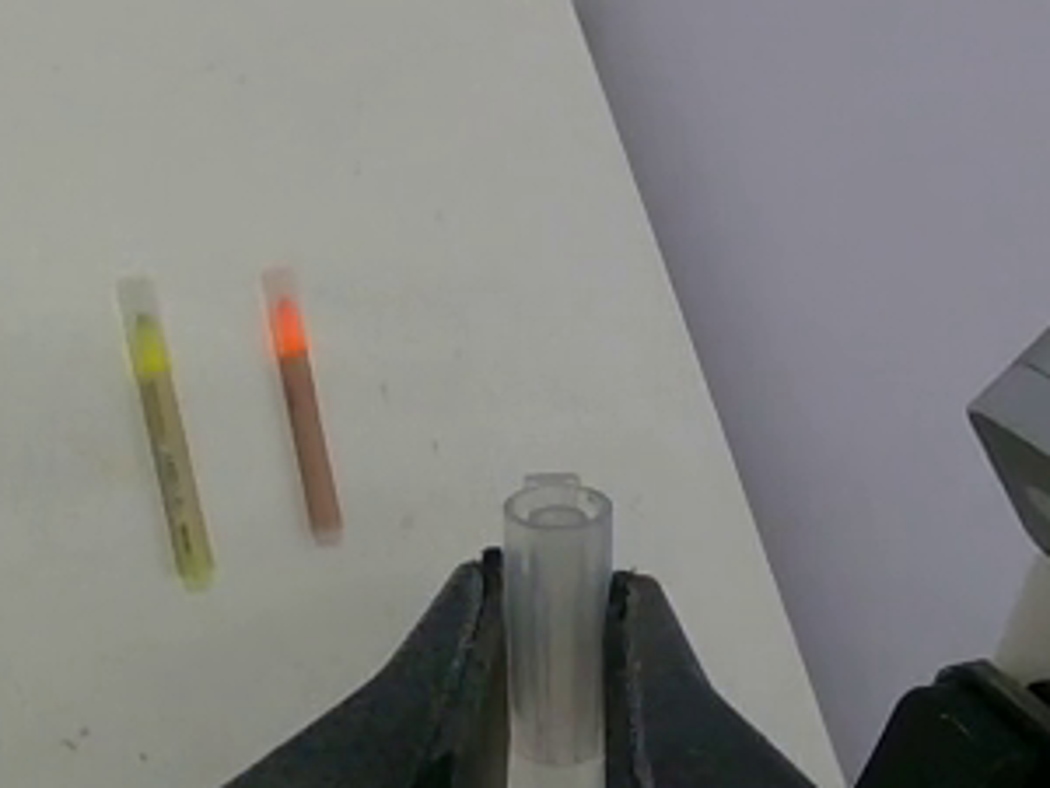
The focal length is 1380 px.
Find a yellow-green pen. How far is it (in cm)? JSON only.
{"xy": [141, 302], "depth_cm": 51.9}
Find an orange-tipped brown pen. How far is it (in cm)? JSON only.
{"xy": [288, 330], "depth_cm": 57.2}
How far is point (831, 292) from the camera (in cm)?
85.4
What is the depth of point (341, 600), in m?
0.548
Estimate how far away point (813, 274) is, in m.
0.860
